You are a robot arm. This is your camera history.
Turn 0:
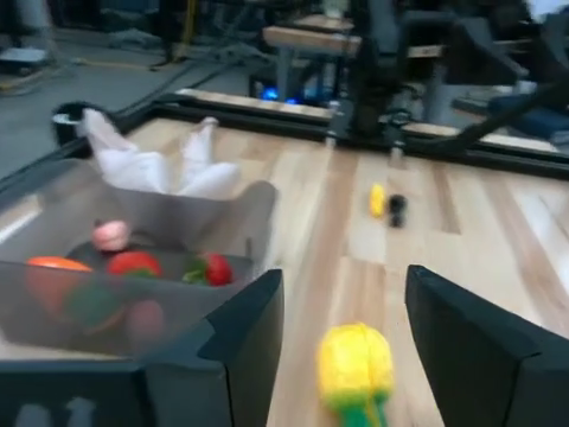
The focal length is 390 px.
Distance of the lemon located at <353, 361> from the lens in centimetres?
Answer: About 22.8 centimetres
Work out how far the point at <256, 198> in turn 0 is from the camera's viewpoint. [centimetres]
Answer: About 32.9 centimetres
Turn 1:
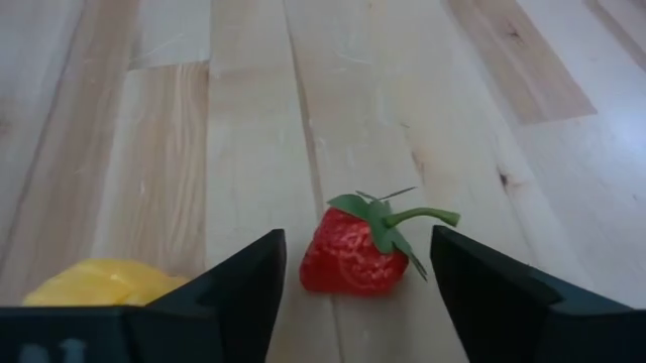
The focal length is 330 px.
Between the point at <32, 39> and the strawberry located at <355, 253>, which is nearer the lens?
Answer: The strawberry located at <355, 253>
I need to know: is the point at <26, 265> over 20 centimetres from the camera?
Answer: No
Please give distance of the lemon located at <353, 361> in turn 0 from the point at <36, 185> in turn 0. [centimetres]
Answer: About 28.0 centimetres
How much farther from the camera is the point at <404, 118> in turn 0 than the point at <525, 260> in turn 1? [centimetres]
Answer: 52.4 centimetres
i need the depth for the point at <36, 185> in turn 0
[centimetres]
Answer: About 31.8 centimetres
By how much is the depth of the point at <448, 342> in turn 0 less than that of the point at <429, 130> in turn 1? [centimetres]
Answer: 6.7 centimetres
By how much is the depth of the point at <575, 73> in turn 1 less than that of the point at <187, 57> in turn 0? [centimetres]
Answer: 451.1 centimetres
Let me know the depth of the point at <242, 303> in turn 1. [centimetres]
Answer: About 6.8 centimetres
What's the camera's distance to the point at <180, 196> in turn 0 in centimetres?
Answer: About 35.1 centimetres
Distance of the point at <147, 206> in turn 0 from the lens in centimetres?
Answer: About 36.2 centimetres
